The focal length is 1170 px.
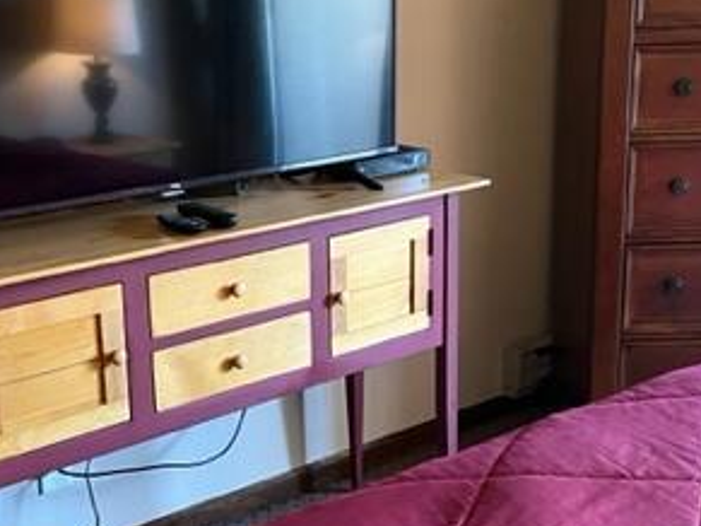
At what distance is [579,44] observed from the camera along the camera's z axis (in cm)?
322

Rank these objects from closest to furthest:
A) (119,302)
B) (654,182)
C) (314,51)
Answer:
(119,302) < (314,51) < (654,182)

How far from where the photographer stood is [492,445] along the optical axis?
5.76 ft

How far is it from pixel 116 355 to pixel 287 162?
0.63m

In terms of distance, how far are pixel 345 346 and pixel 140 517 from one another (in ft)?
2.35

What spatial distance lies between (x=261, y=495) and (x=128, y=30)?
1319 millimetres

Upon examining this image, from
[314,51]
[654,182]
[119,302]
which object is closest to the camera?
[119,302]

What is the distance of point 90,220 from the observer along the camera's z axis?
2309mm

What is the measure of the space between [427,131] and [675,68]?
0.65m

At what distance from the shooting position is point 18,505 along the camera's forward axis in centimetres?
256

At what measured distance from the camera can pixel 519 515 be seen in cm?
153

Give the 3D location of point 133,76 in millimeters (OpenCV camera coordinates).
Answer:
(-416, -358, 2238)

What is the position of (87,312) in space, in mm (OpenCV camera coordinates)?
(-462, 87, 2056)

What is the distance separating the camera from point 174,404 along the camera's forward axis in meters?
2.22

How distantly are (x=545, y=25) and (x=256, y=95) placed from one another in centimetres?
124

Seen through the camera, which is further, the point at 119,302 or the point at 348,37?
the point at 348,37

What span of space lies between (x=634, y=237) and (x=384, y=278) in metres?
0.89

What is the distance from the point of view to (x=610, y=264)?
3139 millimetres

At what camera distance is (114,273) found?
6.82ft

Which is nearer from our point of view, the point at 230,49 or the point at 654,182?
the point at 230,49

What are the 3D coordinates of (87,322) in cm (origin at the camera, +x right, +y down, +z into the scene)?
(-46, 10, 206)

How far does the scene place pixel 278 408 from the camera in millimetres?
2997

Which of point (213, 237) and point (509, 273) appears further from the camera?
point (509, 273)
